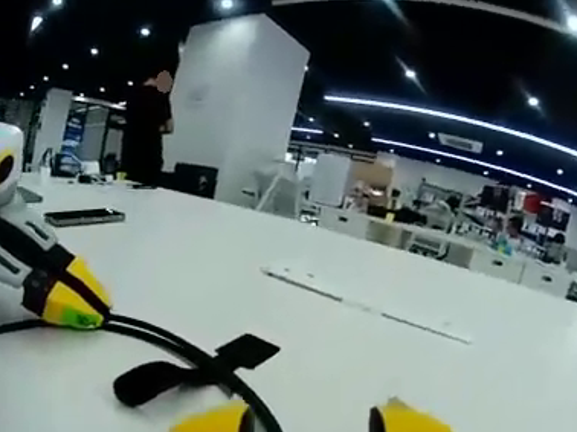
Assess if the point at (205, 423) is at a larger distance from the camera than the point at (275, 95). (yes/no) No
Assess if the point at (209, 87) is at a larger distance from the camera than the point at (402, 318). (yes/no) Yes
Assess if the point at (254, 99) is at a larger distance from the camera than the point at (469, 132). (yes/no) No
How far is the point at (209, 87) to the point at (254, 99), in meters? 0.46 metres
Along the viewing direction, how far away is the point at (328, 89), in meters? 4.82 metres
